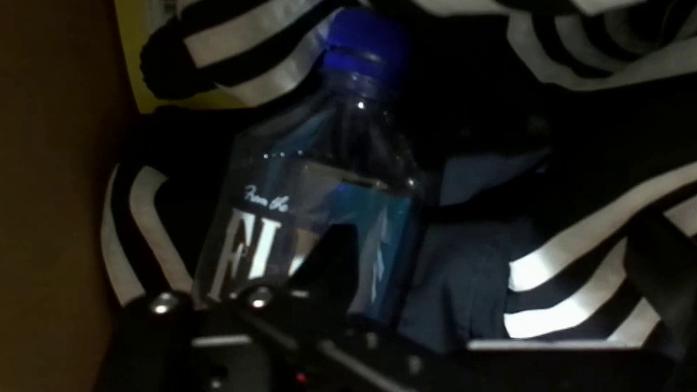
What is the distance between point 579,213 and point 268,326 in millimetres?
104

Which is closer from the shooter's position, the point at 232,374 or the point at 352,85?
the point at 232,374

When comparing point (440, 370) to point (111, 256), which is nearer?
point (440, 370)

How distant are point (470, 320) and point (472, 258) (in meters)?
0.027

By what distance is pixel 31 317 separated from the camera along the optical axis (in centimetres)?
17.2

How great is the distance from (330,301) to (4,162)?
11.3 cm

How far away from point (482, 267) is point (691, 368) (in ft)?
0.356

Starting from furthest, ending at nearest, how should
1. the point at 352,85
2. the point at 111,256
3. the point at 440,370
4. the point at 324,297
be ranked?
the point at 111,256 > the point at 352,85 > the point at 324,297 > the point at 440,370

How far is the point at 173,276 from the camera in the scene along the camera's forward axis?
0.203 meters

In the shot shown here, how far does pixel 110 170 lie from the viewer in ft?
0.708

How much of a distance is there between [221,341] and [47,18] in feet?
0.450

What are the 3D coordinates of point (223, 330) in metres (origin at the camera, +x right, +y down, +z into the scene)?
(-0.025, 0.027, 0.109)

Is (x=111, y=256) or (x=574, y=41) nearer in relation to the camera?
(x=574, y=41)

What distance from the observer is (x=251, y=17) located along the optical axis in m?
0.163

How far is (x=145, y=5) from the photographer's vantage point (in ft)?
0.703

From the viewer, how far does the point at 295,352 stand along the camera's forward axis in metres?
0.106

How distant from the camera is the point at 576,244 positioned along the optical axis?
162mm

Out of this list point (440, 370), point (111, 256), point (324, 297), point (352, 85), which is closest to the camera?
point (440, 370)

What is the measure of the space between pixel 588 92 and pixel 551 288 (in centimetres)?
6.6

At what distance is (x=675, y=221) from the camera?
144 mm

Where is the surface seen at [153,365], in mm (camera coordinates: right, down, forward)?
(-32, 28, 92)

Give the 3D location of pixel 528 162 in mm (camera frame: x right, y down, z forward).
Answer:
(65, -12, 185)

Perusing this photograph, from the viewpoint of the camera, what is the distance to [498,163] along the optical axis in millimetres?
183
